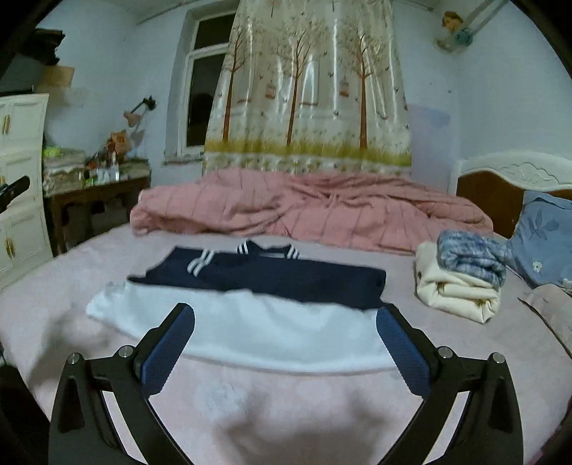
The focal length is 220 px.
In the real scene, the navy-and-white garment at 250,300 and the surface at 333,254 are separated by 383 mm, point to point.
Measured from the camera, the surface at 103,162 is 1228 mm away.
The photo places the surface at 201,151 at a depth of 1523 mm.
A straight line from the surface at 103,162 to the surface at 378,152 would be 2042 mm long.
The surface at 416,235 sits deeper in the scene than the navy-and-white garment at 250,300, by 330 mm.
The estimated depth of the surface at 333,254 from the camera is 690 mm.
